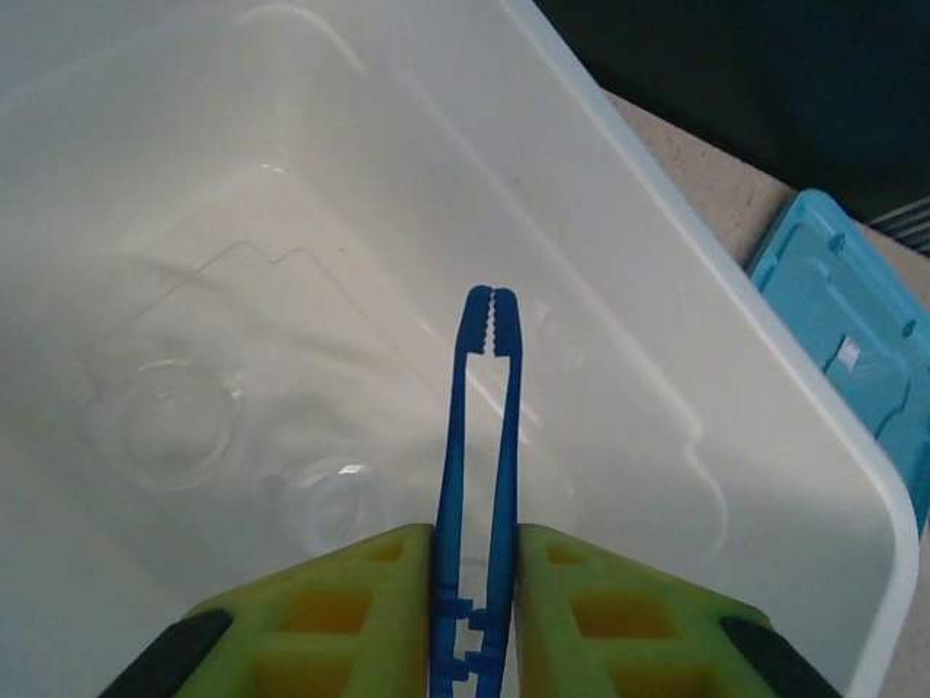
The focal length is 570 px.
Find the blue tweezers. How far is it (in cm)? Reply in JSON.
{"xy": [486, 301], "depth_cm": 8.5}
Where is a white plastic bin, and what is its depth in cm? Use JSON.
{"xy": [259, 197], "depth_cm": 29.8}
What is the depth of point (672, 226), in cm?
18.3
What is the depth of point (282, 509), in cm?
27.5
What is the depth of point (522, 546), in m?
0.080
